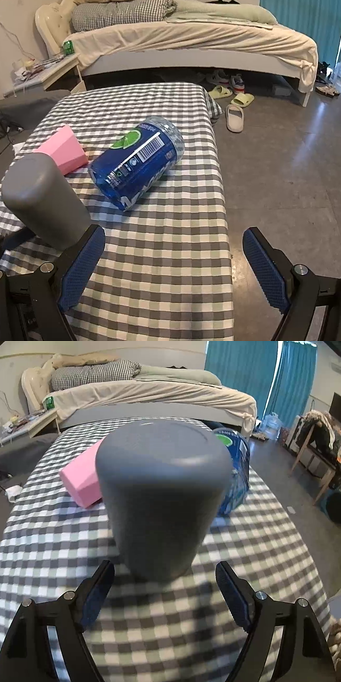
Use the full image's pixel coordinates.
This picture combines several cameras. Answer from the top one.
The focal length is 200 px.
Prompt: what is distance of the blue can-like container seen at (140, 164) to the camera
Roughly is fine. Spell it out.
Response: Twenty-one centimetres.

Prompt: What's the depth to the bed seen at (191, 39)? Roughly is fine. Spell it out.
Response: One hundred twelve centimetres.

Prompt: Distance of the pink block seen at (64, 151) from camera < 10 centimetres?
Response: Nope.

